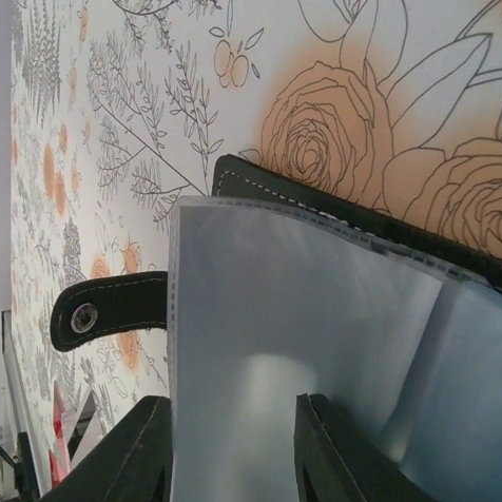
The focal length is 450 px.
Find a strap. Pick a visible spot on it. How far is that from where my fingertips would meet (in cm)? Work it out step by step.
Where the fingertips would meet: at (240, 418), depth ~ 9.5 cm
Strap: at (105, 306), depth ~ 14.2 cm
Forward = object depth - fingertip depth = 14.2 - 9.5 = 4.7 cm
Right of the fingertips ~ -4.1 cm
Down from the fingertips ~ -1.8 cm
Straight-line distance = sqrt(forward**2 + right**2 + down**2) = sqrt(4.7**2 + (-4.1)**2 + (-1.8)**2) = 6.5 cm
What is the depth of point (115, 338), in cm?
22.6
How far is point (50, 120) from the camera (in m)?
0.32
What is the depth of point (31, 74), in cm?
37.6
